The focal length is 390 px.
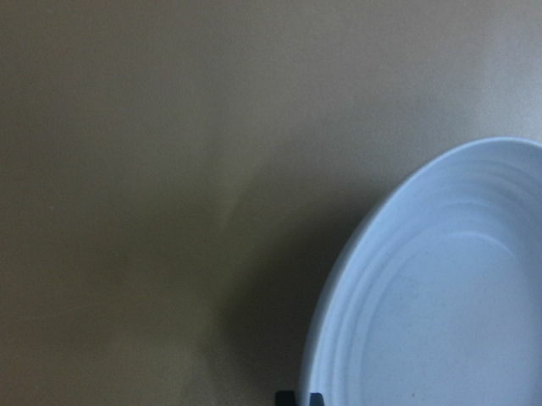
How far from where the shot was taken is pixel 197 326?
172 mm

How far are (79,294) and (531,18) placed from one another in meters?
0.295

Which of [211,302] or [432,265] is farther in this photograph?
[432,265]

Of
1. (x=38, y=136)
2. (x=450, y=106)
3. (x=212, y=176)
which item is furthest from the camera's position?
(x=450, y=106)

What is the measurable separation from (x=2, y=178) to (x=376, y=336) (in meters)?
0.169

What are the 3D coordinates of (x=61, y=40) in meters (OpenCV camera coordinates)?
(-0.079, -0.063, 0.148)

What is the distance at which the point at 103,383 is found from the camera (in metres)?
0.159

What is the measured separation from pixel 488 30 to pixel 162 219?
0.215 metres

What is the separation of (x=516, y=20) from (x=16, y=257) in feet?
0.959

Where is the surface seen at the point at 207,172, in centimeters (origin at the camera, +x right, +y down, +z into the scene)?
(-2.8, -1.4, 17.1)

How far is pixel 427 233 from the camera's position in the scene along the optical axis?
7.58 inches

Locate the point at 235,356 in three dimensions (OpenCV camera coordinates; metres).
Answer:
(-0.017, 0.069, 0.179)

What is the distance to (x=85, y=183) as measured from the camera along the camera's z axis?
0.154m

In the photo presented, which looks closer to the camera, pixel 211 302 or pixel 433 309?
pixel 211 302

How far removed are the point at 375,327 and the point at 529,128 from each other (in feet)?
0.546

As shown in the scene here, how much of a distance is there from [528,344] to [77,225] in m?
0.244

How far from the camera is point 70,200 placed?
15.2 cm

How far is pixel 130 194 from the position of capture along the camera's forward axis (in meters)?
0.160

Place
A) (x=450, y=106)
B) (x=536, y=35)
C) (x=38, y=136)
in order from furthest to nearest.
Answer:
1. (x=536, y=35)
2. (x=450, y=106)
3. (x=38, y=136)

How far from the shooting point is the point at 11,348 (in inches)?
5.75

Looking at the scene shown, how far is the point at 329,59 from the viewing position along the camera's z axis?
0.628 feet

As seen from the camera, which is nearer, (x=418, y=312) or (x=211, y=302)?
(x=211, y=302)

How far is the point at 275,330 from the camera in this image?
186 mm
